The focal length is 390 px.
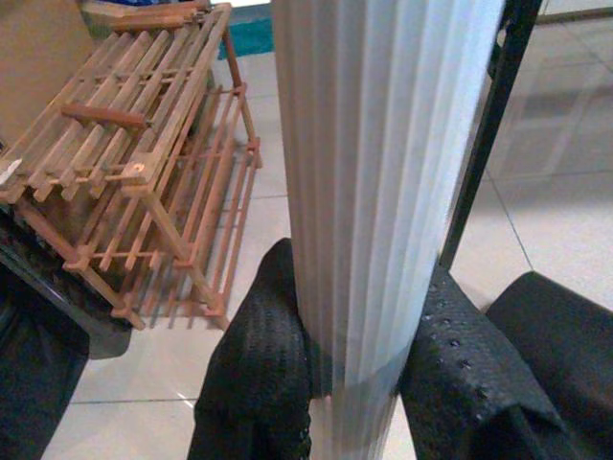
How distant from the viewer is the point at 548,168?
3.463ft

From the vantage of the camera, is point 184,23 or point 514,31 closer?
point 514,31

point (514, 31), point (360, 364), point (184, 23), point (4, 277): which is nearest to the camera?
point (360, 364)

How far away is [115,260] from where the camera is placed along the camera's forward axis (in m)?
0.704

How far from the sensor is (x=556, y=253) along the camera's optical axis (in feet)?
2.907

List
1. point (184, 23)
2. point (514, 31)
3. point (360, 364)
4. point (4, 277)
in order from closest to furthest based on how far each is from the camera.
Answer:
1. point (360, 364)
2. point (514, 31)
3. point (4, 277)
4. point (184, 23)

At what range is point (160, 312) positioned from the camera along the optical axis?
88.2cm

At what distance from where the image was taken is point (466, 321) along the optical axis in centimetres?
6.3

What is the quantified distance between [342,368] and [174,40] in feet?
2.804

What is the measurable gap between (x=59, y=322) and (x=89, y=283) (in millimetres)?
101

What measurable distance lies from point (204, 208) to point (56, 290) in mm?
291

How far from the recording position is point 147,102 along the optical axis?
625 millimetres

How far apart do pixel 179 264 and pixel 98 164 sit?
20.0 cm

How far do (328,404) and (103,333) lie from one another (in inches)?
32.64

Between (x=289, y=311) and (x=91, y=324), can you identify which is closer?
(x=289, y=311)

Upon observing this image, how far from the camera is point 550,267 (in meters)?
0.864

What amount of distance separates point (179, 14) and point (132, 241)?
47.4cm

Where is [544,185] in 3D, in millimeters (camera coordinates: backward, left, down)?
(-1016, -610, -112)

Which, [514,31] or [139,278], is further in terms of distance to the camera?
[139,278]

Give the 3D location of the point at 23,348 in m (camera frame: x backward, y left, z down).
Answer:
(-0.675, 0.499, 0.209)

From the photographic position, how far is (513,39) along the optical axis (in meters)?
0.475

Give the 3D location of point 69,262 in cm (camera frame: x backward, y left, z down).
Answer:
(-66.1, 41.0, 5.8)

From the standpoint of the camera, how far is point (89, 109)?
23.39 inches
